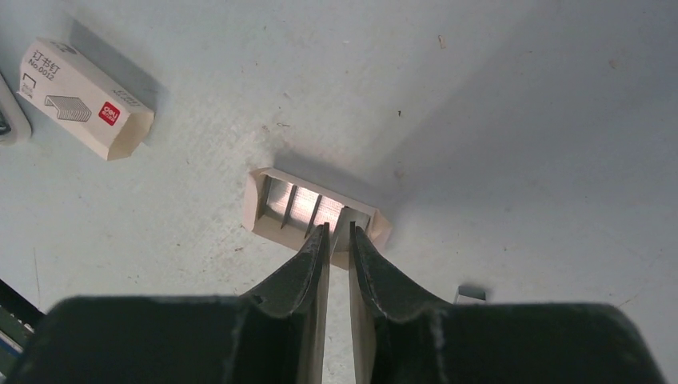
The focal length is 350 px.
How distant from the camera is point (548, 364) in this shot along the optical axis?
1.18 inches

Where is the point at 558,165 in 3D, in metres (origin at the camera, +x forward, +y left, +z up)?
(0.130, -0.082, 0.010)

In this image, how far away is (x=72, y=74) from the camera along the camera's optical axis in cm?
15.3

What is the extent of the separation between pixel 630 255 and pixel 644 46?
0.262ft

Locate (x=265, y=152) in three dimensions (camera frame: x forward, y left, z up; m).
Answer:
(0.163, 0.036, 0.019)

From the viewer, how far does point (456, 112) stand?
132 mm

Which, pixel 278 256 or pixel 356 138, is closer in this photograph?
pixel 356 138

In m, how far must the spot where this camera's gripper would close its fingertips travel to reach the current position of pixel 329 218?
0.015

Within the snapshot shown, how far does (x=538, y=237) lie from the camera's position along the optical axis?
0.472 ft

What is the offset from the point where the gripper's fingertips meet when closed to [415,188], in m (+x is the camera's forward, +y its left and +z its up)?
(0.000, -0.033, 0.019)

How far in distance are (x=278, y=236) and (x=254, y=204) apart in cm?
2.1

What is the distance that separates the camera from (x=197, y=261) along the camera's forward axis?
21.0 cm

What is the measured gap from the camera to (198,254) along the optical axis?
0.207 metres

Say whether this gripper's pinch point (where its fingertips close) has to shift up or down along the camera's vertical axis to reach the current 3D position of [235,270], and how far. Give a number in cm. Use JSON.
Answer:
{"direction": "down", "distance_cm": 3.0}

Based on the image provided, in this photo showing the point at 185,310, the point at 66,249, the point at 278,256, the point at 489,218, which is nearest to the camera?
the point at 185,310

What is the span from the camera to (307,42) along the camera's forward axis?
13.6 cm

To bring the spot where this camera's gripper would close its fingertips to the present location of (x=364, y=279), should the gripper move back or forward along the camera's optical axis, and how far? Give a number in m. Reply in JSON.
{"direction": "back", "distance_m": 0.062}

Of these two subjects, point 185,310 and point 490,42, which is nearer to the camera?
point 185,310

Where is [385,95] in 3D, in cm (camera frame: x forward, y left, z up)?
(13.7, -1.7, 3.8)

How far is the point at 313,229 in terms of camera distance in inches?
6.62

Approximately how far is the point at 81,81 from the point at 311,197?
4.57 inches

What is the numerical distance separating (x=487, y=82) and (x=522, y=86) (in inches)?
0.47

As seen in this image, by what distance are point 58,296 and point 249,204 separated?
23.4cm

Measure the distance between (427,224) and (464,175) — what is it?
28 mm

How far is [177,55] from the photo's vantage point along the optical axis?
15.4 cm

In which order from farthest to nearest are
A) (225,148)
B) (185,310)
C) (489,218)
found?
(225,148)
(489,218)
(185,310)
